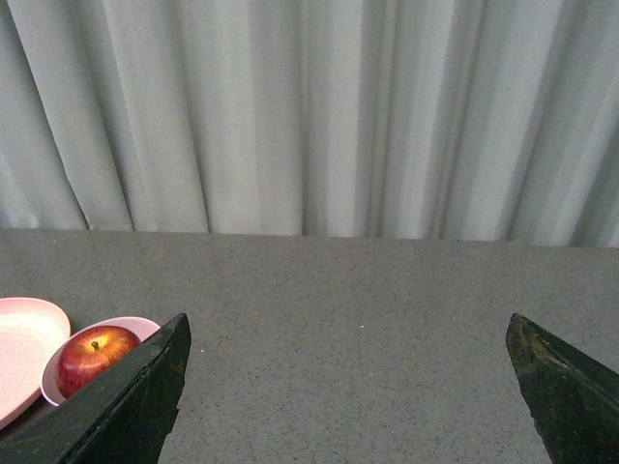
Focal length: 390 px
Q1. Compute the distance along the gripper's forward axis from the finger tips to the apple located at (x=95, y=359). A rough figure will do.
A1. 180 millimeters.

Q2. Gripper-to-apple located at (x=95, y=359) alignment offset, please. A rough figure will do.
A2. 213 millimeters left and 214 millimeters down, roughly.

